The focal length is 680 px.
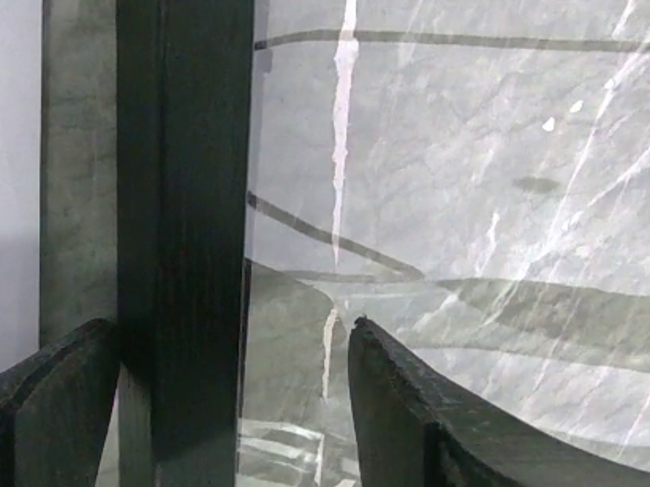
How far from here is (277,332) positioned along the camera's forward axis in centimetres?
17.3

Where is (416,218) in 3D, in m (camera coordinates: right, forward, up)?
(0.024, 0.185, 0.006)

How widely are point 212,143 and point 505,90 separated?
9.1cm

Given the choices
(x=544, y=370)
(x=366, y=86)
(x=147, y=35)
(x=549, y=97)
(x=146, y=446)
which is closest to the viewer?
(x=147, y=35)

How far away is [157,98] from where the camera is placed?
0.121m

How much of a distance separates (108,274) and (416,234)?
8.4cm

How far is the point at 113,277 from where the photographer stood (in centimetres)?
14.4

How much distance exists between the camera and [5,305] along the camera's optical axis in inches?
5.19

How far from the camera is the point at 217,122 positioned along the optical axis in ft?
0.422

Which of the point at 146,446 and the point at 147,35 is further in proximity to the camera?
the point at 146,446

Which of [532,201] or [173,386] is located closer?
[173,386]

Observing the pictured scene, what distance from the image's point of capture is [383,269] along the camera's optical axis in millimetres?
185

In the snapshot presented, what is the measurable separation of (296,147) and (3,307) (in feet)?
0.238

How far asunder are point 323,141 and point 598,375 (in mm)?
157

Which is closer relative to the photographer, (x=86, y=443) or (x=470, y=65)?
(x=86, y=443)

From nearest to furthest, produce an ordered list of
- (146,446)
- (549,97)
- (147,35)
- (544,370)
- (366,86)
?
(147,35)
(146,446)
(366,86)
(549,97)
(544,370)

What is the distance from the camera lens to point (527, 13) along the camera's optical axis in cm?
18.0

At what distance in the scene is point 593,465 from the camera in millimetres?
76

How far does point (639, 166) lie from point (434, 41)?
9.8 cm

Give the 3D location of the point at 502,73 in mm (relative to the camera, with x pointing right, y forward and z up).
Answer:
(45, 183, 44)

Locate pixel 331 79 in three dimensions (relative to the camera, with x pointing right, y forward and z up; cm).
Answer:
(0.1, 15.6, 3.7)

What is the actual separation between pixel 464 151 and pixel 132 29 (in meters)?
0.097

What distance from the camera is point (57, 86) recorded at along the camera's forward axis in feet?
0.408
